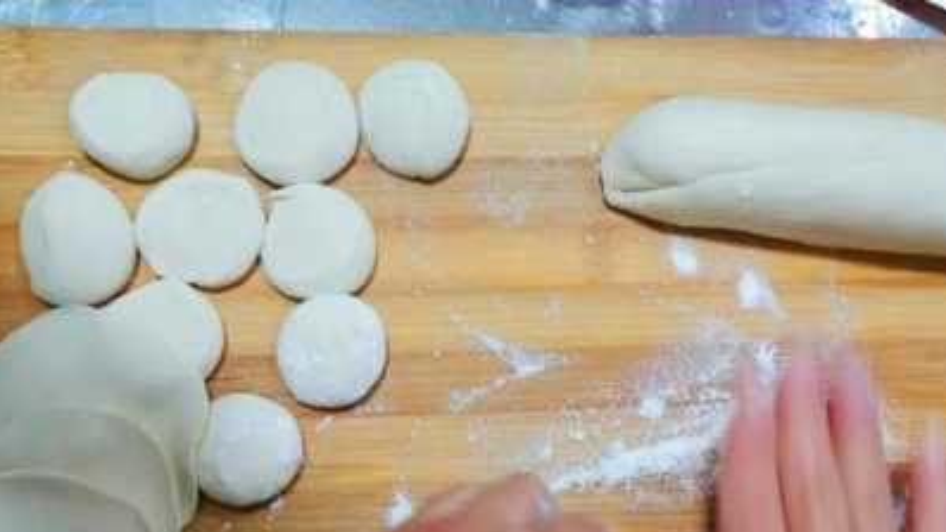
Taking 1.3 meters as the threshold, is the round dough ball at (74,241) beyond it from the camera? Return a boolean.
false

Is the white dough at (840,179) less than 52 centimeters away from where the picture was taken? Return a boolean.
false

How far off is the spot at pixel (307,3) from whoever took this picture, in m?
I'd say 0.769 meters.

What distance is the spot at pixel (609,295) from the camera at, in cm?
Close to 69.6 centimeters.

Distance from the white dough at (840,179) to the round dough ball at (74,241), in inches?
That's roughly 10.5 inches.

